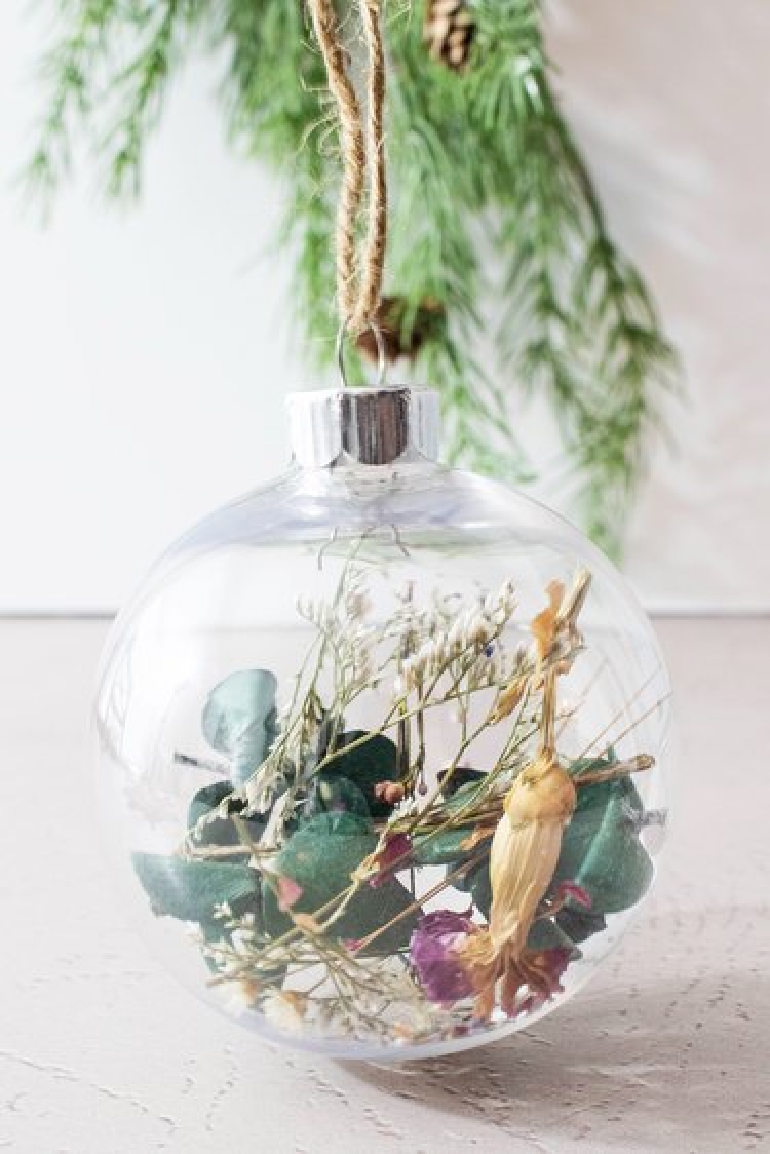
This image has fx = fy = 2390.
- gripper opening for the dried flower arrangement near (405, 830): 3 in
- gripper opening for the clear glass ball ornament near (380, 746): 3 in
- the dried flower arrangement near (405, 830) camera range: 13 in
